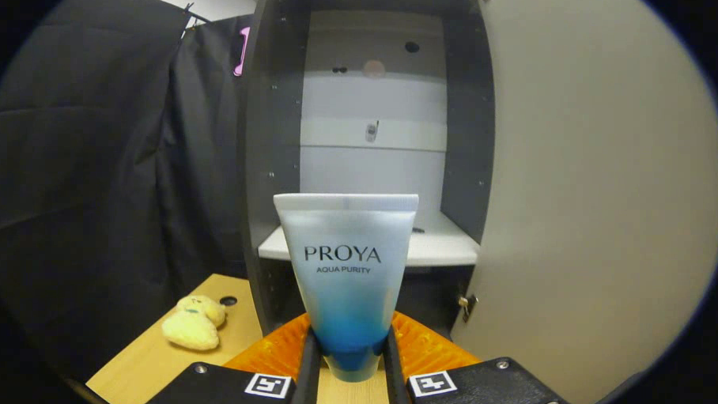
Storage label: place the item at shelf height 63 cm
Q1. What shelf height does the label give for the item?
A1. 63 cm

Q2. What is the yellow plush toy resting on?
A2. The yellow plush toy is on the light wooden surface.

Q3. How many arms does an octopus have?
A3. Eight arms

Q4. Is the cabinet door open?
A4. Yes, it's open.

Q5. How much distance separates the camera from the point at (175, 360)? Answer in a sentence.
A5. The point at (175, 360) sits about 34.5 cm away.

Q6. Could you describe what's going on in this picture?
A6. A gripper with orange pads is holding a white and blue tube upright in front of an open cabinet. Dark fabric hangs on the left, and a soft yellow toy lies on a light wooden surface below it.

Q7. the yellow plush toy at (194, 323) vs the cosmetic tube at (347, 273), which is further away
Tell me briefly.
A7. The yellow plush toy.

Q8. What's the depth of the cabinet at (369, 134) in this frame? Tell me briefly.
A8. About 57.0 cm.

